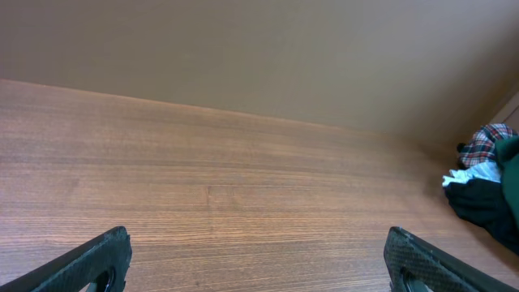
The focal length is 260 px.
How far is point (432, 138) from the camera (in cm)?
87.0
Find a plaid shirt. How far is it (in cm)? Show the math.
Position in the image: (478, 151)
Opposite edges: (468, 167), (504, 124)
Apparent size = sqrt((504 - 468)**2 + (167 - 124)**2) = 56 px
Physical size ~ 14.3 cm
Depth = focal length * physical size / apparent size = 260 * 14.3 / 56 = 66.4 cm
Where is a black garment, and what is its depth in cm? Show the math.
Position in the image: (478, 203)
Opposite edges: (479, 226), (501, 190)
Apparent size = sqrt((501 - 479)**2 + (226 - 190)**2) = 42 px
Physical size ~ 7.8 cm
Depth = focal length * physical size / apparent size = 260 * 7.8 / 42 = 48.3 cm
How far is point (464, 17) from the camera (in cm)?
64.6
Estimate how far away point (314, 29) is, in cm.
57.6
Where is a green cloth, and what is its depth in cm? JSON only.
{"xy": [507, 146], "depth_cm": 52.6}
